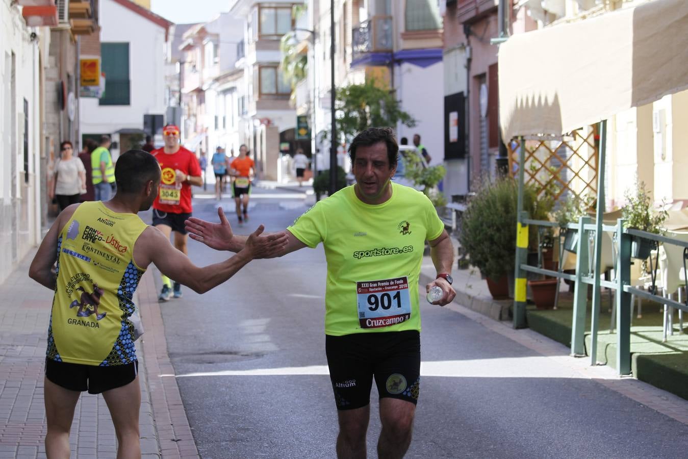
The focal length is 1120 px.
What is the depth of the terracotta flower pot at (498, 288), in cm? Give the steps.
Edges: (499, 275), (499, 300)
Real size ≈ 28.2 cm
Apparent size = 300 − 275 = 25 px
Distance from the camera = focal length × real size ÷ apparent size = 1120 × 28.2 ÷ 25 = 1263.4 cm
